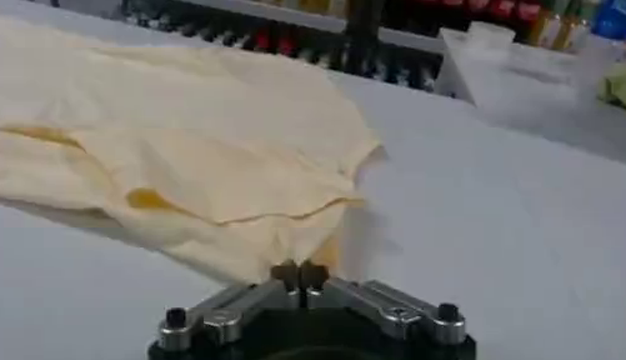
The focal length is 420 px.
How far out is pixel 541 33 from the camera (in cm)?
123.0

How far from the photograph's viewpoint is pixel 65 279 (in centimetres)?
20.9

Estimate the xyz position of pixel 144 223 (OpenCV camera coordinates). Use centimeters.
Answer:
(-10.5, 2.7, 24.9)

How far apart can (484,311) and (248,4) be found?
121.3cm

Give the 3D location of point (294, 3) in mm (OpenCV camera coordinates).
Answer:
(-60, -540, 1269)

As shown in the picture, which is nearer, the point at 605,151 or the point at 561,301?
the point at 561,301

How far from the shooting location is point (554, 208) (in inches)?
14.95

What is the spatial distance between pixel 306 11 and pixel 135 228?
117.4cm

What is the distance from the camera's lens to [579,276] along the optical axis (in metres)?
0.300

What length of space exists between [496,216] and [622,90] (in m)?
0.548

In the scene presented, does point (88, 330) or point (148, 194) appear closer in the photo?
point (88, 330)

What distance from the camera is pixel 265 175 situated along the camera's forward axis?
32.4cm

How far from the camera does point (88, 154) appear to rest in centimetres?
30.1

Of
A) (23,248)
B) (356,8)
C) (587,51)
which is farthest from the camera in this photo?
(356,8)

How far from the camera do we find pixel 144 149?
1.035ft

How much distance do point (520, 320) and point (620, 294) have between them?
3.79 inches

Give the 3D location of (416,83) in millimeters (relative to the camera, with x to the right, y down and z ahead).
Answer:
(335, -314, 1373)

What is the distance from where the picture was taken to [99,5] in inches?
56.85

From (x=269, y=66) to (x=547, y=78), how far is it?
1.912 ft

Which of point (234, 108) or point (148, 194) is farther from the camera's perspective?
point (234, 108)

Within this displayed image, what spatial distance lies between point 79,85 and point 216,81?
0.145 m

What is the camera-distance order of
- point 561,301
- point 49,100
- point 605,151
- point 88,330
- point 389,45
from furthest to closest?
point 389,45
point 605,151
point 49,100
point 561,301
point 88,330

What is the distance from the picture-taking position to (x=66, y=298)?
0.655ft
